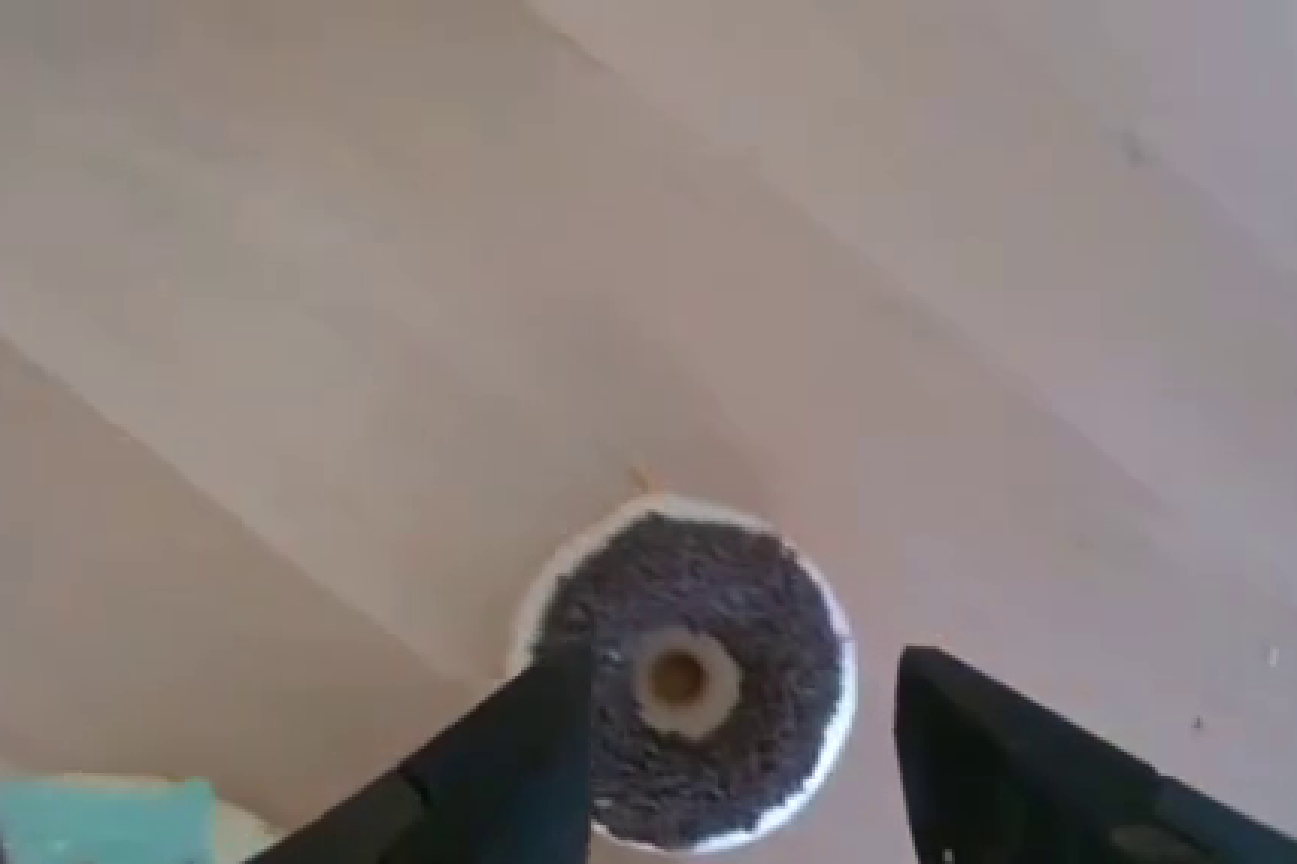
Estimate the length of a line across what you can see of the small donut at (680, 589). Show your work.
Physical size: about 4.7 cm
Edges: (609, 520), (779, 824)
Size in pixels = sqrt((779 - 609)^2 + (824 - 520)^2) = 348 px
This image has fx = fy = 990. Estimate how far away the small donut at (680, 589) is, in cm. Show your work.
Distance = focal length * physical size / size in pixels = 990 * 4.7 / 348 = 13.4 cm
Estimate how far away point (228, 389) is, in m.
0.154
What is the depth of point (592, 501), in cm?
15.6
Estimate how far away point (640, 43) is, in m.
0.165
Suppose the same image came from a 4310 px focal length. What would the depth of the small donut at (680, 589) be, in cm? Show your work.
Distance = focal length * physical size / size in pixels = 4310 * 4.7 / 348 = 58.2 cm
